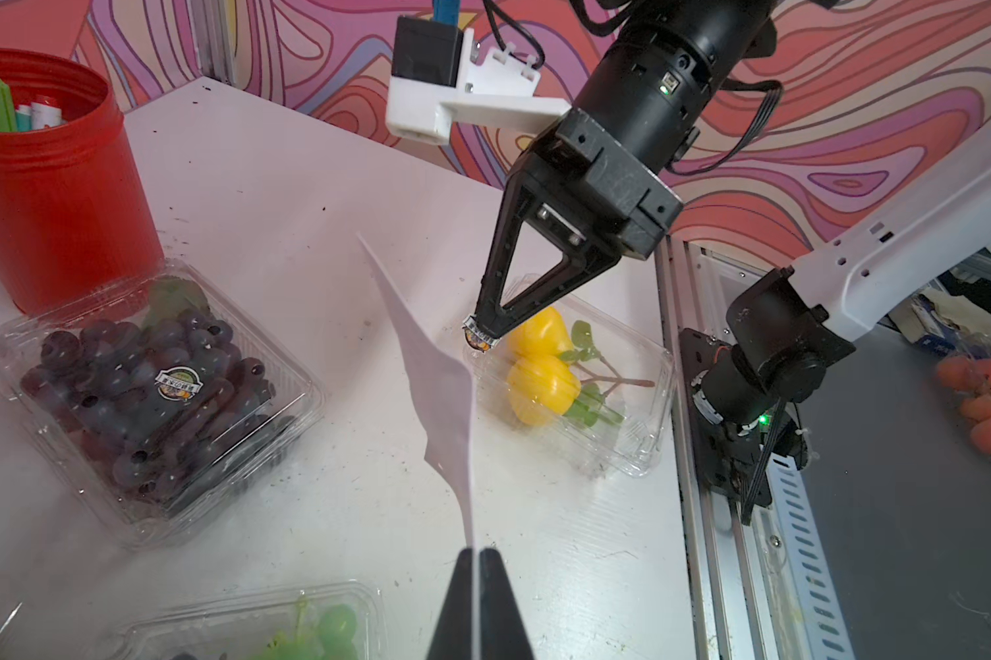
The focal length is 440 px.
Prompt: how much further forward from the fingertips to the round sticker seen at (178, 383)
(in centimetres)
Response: About 16.9 centimetres.

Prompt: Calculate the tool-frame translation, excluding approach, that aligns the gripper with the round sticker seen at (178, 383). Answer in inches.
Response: 7.3 inches to the left, 2.6 inches down.

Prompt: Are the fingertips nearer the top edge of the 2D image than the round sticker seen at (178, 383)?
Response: No.

